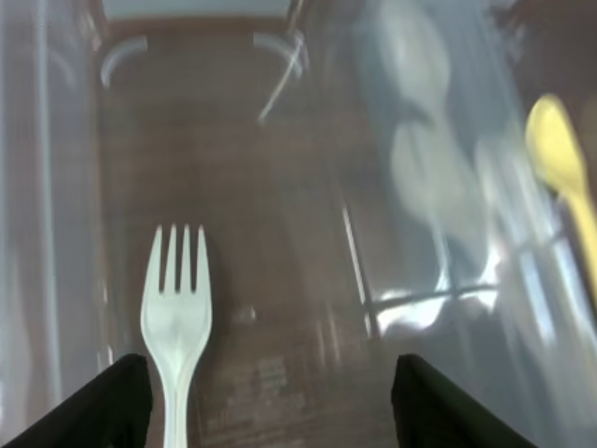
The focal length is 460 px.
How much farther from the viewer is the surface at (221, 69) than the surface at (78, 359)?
48 millimetres
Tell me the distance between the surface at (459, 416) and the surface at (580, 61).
299 millimetres
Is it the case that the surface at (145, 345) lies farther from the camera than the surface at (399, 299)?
nope
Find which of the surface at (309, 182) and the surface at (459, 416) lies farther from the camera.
the surface at (309, 182)
